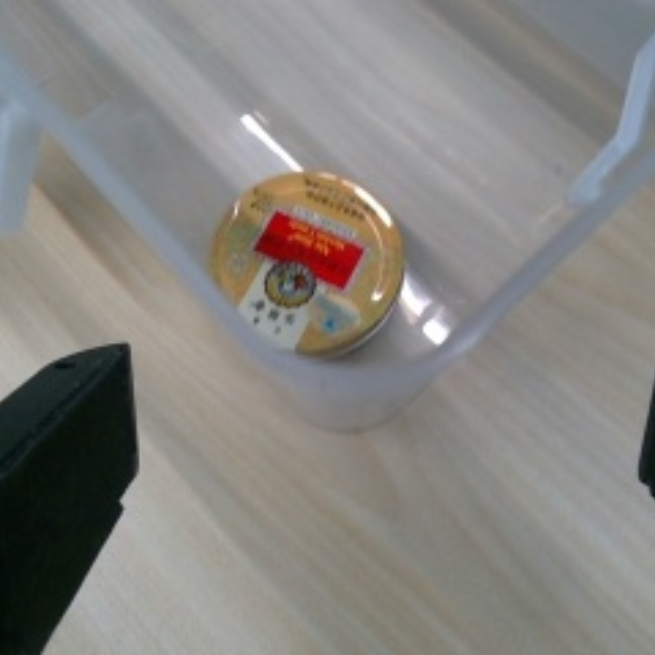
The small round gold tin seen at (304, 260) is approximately 7 cm in width.
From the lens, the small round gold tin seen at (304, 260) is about 22 cm away.
